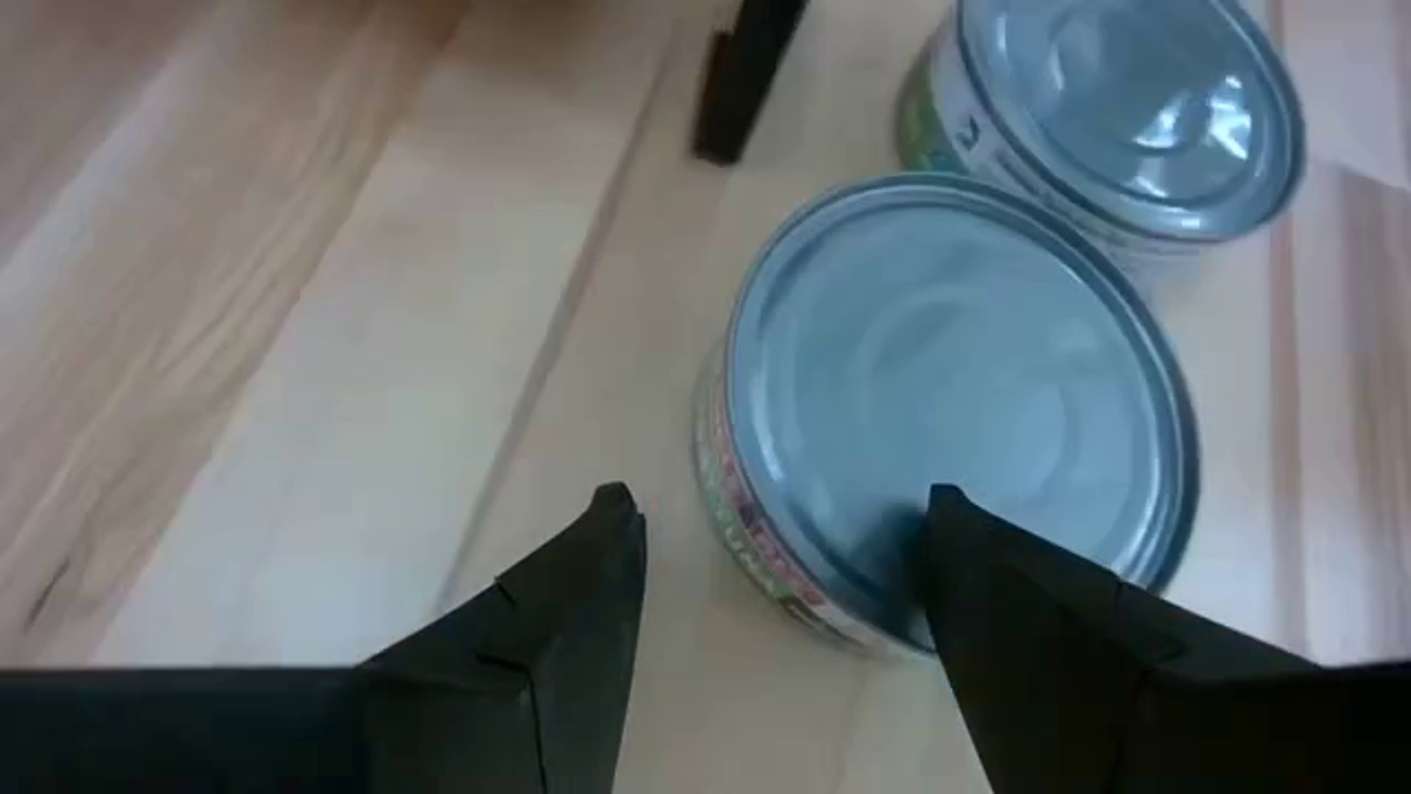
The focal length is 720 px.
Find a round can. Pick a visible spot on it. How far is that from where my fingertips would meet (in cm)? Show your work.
Where the fingertips would meet: at (778, 528), depth ~ 11.0 cm
Round can: at (1105, 102), depth ~ 14.7 cm
Forward = object depth - fingertip depth = 14.7 - 11.0 = 3.7 cm
Right of the fingertips ~ 7.2 cm
Down from the fingertips ~ -8.1 cm
Distance = sqrt(forward**2 + right**2 + down**2) = sqrt(3.7**2 + 7.2**2 + (-8.1)**2) = 11.5 cm
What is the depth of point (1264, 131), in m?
0.156
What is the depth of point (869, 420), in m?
0.109
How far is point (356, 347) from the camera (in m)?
0.127
